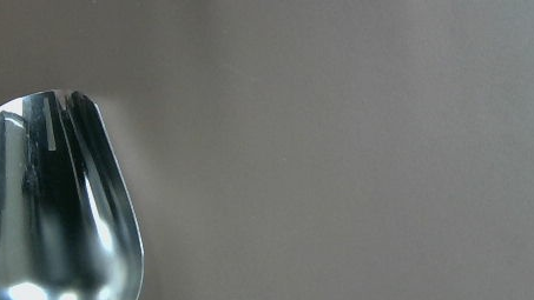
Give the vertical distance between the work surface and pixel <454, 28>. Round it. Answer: Its height is 0 centimetres.
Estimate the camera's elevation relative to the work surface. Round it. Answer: The camera is at 33 centimetres.
